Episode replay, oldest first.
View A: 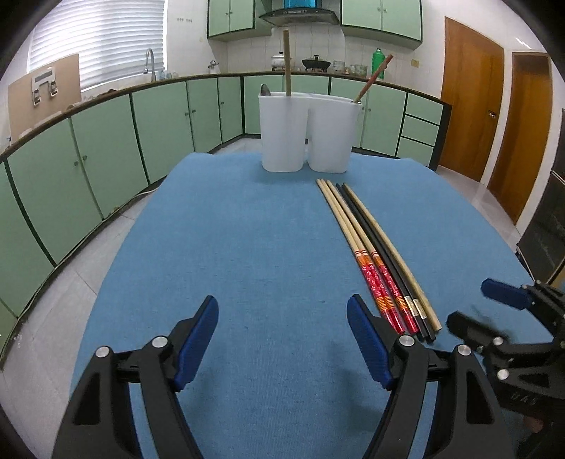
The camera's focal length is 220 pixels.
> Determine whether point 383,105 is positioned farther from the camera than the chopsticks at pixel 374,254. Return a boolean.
true
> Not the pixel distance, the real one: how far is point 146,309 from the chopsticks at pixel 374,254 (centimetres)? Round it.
21cm
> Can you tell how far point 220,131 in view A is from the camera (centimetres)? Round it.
It's about 182cm away.
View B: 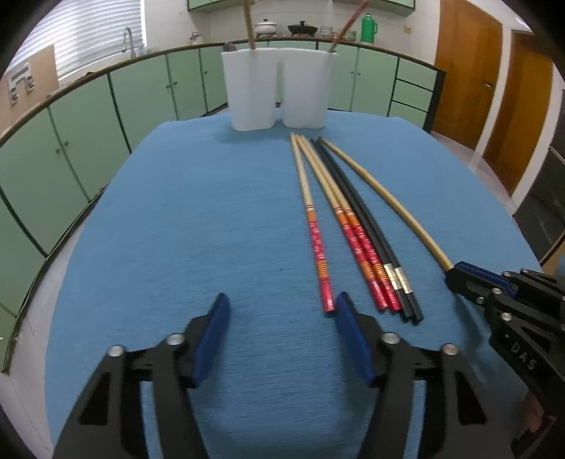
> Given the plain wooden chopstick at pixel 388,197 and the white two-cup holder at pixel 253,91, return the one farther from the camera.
The white two-cup holder is deeper.
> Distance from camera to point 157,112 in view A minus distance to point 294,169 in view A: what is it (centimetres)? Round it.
Something like 76cm.
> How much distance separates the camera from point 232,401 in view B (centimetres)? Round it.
9cm or so.
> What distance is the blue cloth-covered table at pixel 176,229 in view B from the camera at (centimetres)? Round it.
Looks like 16cm.
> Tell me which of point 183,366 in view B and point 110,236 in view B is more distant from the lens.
The more distant is point 110,236 in view B.
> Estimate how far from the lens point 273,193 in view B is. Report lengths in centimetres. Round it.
The camera is 19cm from point 273,193 in view B.
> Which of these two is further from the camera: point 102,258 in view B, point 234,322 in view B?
It's point 102,258 in view B.
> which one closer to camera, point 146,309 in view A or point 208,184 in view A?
It's point 146,309 in view A.
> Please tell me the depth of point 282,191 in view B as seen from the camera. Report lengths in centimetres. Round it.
Its depth is about 19cm.
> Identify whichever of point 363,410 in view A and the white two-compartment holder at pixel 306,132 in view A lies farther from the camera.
Farther: the white two-compartment holder at pixel 306,132 in view A
